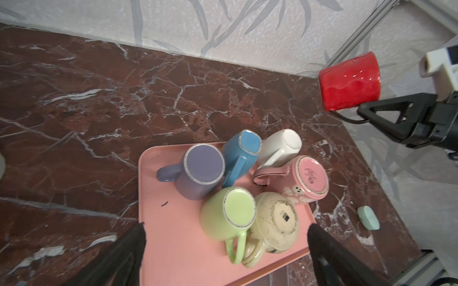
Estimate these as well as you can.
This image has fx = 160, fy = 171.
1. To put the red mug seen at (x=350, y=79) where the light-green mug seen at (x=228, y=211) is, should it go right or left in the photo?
left
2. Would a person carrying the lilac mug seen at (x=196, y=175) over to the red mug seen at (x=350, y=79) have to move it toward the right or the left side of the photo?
right
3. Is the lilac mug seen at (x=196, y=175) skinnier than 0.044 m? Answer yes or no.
No.
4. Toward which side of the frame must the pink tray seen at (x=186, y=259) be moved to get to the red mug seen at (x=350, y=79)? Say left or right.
right
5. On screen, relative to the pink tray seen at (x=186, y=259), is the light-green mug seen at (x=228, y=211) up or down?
up
